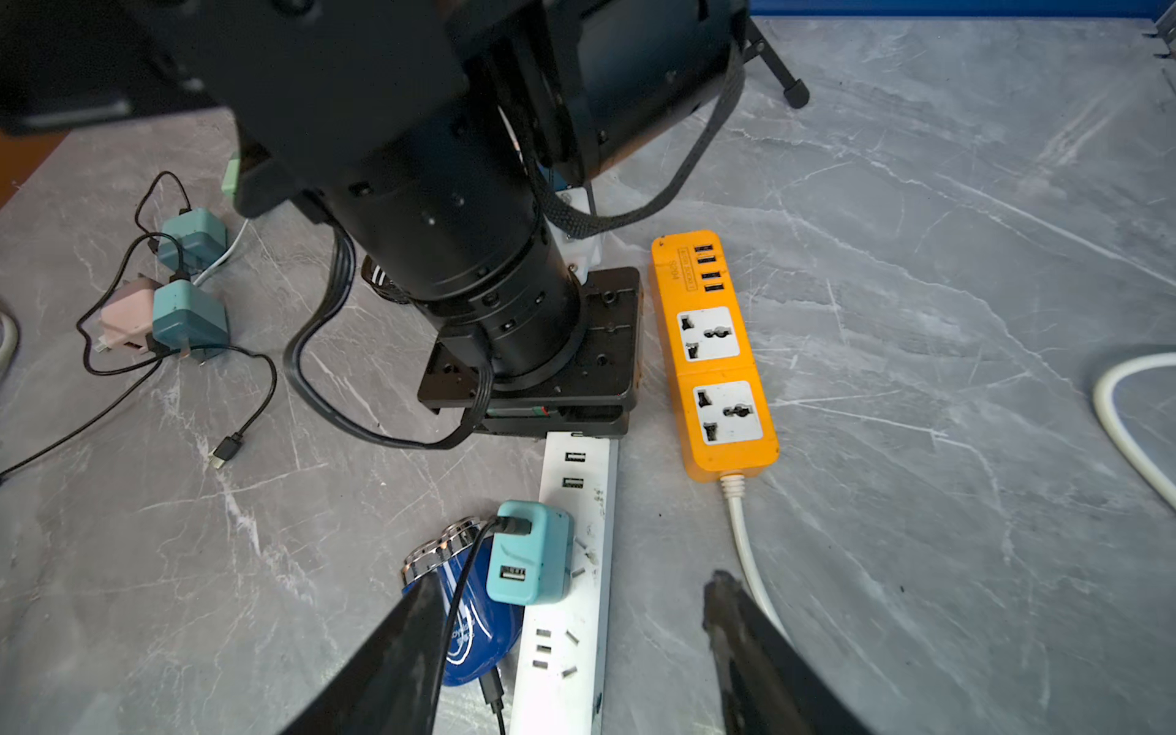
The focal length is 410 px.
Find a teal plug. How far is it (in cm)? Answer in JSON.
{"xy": [190, 320], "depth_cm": 30.7}
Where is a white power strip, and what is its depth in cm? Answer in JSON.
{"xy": [565, 629], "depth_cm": 21.3}
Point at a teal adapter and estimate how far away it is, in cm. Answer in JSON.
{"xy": [528, 575], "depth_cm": 18.7}
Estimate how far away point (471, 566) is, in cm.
21.9
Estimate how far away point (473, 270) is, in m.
0.123
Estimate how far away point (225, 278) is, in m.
0.369
